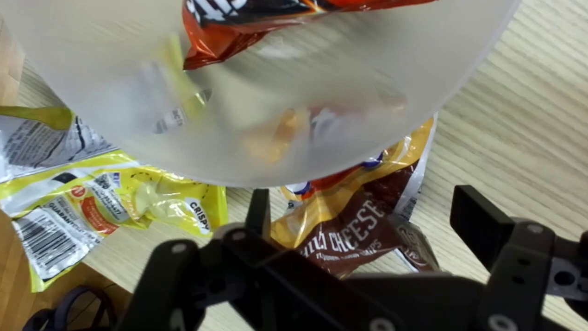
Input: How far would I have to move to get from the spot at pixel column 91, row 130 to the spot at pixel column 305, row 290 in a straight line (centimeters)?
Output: 17.8 centimeters
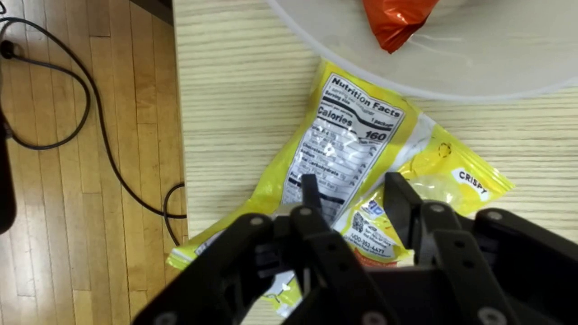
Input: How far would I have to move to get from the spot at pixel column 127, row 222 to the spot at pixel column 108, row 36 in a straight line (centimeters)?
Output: 53.4 centimeters
